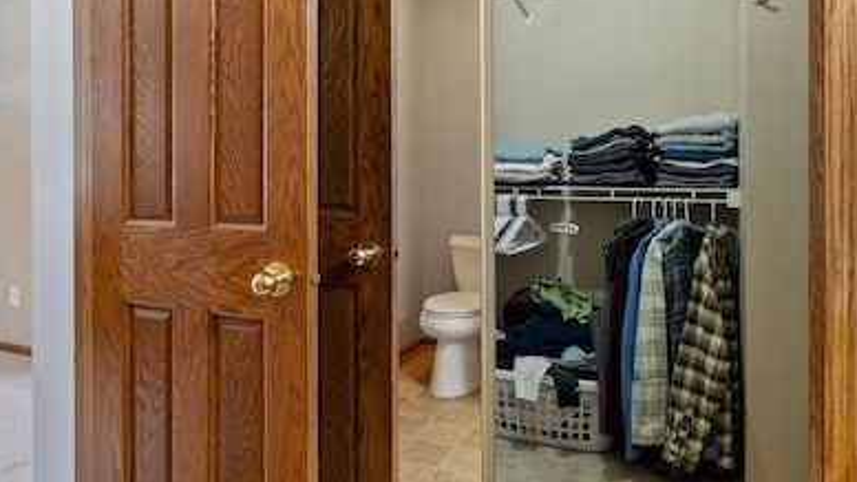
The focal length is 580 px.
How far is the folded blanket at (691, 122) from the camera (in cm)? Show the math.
Endpoints: (654, 132), (738, 119)
True size ~ 35.2 cm
Size in the image = sqrt((738 - 654)**2 + (132 - 119)**2) = 85 px
Distance = focal length * true size / size in the image = 580 * 35.2 / 85 = 240.2 cm
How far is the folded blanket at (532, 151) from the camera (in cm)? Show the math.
Endpoints: (493, 151), (561, 154)
True size ~ 32.8 cm
Size in the image = sqrt((561 - 493)**2 + (154 - 151)**2) = 68 px
Distance = focal length * true size / size in the image = 580 * 32.8 / 68 = 279.8 cm
